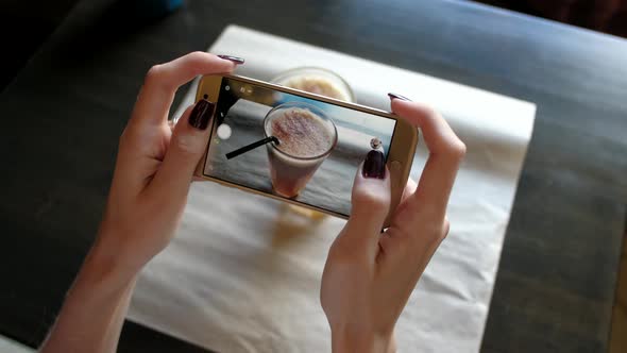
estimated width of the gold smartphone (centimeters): 7.2
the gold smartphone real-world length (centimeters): 13.4
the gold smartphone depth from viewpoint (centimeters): 43.4
